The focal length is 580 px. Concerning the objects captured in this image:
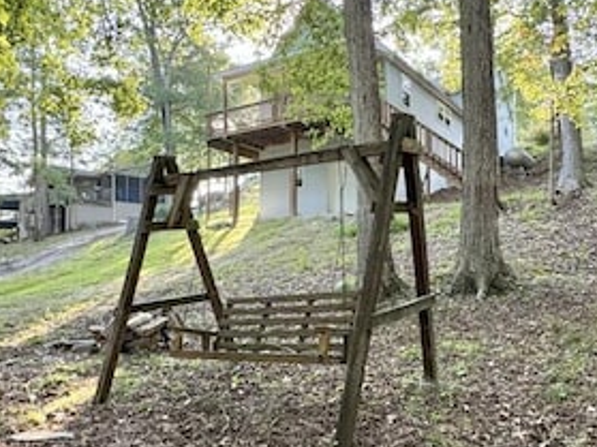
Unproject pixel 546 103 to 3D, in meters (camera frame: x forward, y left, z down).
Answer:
(11.43, -4.98, -2.34)

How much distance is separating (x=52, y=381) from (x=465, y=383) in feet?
11.7

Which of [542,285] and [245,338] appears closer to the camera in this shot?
[245,338]

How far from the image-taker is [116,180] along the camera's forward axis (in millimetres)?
33209

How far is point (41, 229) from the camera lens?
27.3 m

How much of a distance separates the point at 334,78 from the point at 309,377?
567 centimetres

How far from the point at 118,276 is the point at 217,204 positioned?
45.6 ft

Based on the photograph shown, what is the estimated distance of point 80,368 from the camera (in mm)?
5492

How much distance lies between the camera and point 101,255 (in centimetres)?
1839

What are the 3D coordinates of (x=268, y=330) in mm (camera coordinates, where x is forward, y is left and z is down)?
(3922, 194, 750)

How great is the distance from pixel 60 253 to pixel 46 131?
6.29m

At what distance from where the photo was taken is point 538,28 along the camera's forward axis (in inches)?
428

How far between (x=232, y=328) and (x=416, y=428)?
4.79ft

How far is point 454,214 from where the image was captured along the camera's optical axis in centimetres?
1251

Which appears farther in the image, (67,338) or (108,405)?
(67,338)

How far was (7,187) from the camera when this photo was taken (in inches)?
1315

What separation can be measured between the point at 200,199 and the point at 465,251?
2194 cm

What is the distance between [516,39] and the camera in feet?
36.9

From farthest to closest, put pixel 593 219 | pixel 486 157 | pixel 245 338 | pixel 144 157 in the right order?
pixel 144 157, pixel 593 219, pixel 486 157, pixel 245 338

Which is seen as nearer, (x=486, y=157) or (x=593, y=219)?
(x=486, y=157)

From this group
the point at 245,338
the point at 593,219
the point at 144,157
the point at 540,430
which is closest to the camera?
the point at 540,430

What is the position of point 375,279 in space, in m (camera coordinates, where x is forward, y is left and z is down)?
(3.34, -0.46, 0.34)

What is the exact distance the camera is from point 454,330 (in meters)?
5.33
